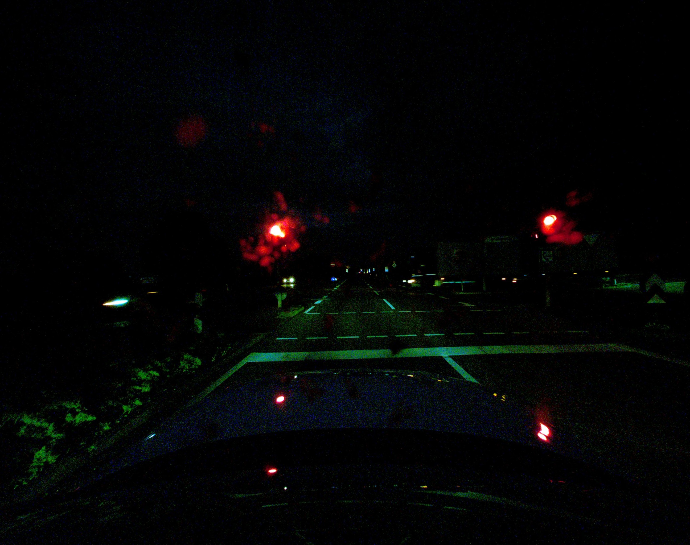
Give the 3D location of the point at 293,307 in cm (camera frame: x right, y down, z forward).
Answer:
(-233, 149, 1068)

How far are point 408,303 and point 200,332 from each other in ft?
31.3

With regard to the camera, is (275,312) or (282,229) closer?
(275,312)

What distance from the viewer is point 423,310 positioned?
1010 centimetres

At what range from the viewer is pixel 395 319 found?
8209 millimetres

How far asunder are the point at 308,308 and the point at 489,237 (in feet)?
44.2

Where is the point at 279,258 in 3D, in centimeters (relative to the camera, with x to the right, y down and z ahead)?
(-299, -53, 1090)

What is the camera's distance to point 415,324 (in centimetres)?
739

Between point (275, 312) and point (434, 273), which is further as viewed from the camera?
point (434, 273)

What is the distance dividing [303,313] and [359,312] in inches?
85.0

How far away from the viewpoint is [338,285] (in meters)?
29.9

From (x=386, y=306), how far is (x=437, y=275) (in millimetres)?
11933

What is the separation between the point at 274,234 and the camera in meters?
10.5

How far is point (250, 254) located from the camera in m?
35.9

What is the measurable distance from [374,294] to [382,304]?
599 centimetres

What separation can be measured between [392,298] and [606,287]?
14635 millimetres

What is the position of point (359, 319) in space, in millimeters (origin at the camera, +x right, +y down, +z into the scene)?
(310, 1545, 8373)

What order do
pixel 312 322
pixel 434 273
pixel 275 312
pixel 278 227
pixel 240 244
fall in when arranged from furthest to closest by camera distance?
pixel 240 244, pixel 434 273, pixel 278 227, pixel 275 312, pixel 312 322

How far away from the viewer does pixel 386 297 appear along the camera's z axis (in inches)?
617

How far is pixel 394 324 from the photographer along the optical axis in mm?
7438

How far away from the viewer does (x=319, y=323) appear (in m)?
7.79

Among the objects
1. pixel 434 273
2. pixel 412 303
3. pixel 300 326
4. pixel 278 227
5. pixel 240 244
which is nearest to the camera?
pixel 300 326

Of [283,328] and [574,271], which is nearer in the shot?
[283,328]
